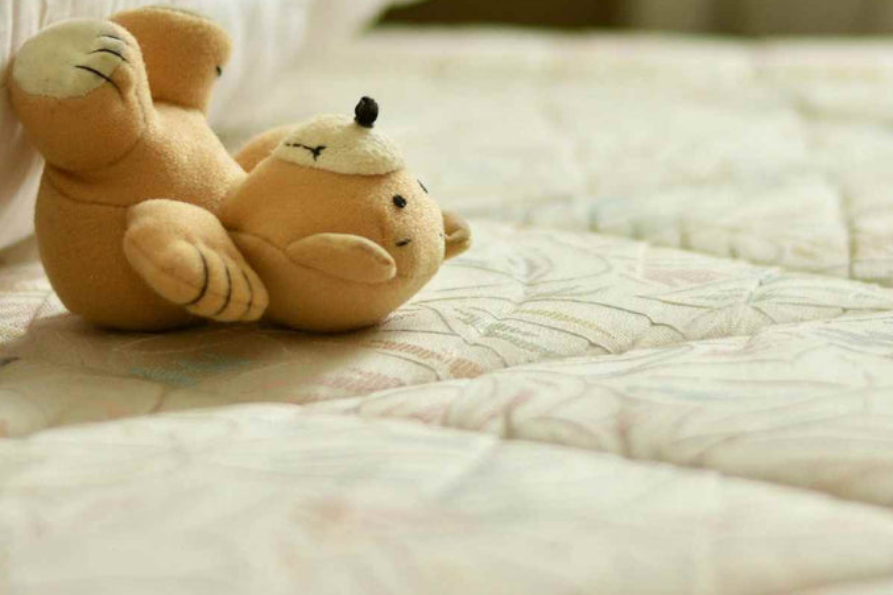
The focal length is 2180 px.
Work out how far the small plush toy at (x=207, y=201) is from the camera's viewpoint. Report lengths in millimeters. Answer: 573
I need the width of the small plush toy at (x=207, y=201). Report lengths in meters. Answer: 0.077
